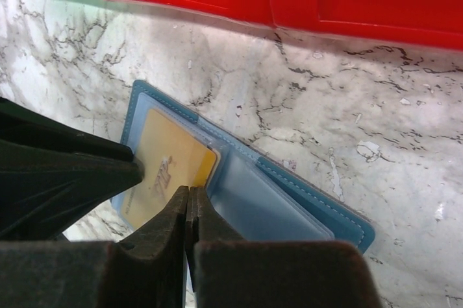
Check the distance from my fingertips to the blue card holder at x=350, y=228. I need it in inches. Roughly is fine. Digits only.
3

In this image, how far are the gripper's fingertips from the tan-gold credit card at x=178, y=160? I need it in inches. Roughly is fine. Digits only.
1

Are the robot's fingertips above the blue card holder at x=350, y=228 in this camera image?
yes

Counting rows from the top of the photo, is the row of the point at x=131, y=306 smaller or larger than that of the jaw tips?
larger

